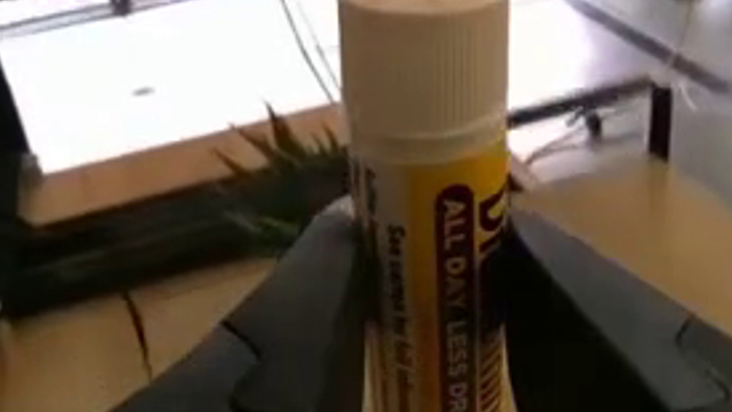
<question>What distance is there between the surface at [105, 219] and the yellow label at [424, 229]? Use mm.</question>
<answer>521 mm</answer>
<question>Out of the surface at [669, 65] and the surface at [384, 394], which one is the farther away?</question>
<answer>the surface at [669, 65]</answer>
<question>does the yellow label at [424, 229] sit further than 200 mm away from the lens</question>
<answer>no</answer>
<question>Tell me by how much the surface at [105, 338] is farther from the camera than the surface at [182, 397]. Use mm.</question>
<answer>443 mm</answer>
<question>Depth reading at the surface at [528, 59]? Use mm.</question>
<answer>2824 mm</answer>
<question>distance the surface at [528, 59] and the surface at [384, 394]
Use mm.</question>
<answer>2813 mm</answer>
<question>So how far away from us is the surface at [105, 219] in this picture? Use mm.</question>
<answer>583 mm</answer>
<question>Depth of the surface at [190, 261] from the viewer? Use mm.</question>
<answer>558 mm</answer>
